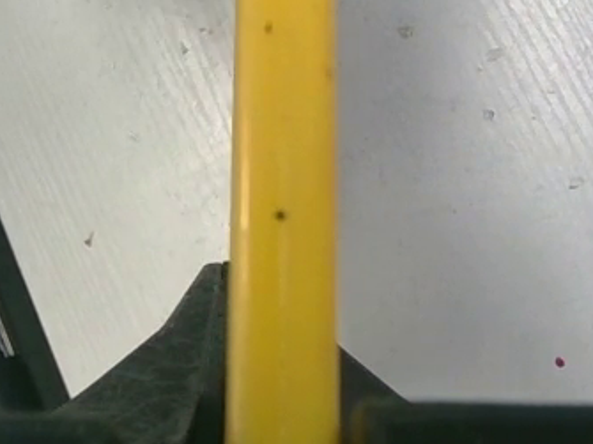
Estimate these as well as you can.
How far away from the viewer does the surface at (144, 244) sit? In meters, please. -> approx. 0.318 m
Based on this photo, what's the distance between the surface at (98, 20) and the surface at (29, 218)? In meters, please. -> approx. 0.092 m
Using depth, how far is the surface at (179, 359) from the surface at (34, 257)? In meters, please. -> approx. 0.255 m
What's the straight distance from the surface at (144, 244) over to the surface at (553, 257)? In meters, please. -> approx. 0.159 m
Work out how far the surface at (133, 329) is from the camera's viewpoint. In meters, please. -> approx. 0.321 m
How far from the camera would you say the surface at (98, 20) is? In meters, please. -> approx. 0.321 m
